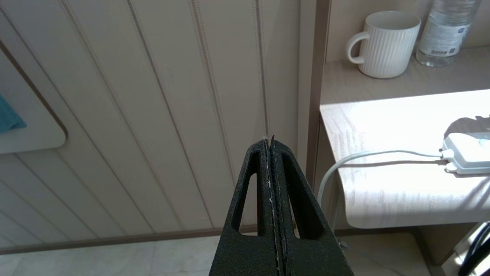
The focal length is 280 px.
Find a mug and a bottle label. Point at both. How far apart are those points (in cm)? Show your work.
Mug: at (375, 61), depth ≈ 50.9 cm
Bottle label: at (442, 40), depth ≈ 49.9 cm
Offset across the image ≈ 12.0 cm
Depth offset = 50.9 - 49.9 = 1.0 cm
Straight-line distance = sqrt(offset across the image^2 + depth offset^2) = sqrt(12.0^2 + 1.0^2) = 12.0 cm
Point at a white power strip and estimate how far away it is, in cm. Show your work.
Pixel: (480, 152)
Opposite edges: (480, 132), (482, 173)
Size in pixels = sqrt((482 - 480)^2 + (173 - 132)^2) = 41 px
Actual size ≈ 5.5 cm
Distance = focal length * actual size / size in pixels = 280 * 5.5 / 41 = 37.6 cm
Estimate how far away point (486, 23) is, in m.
0.543
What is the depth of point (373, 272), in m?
0.971
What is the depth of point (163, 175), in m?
0.874
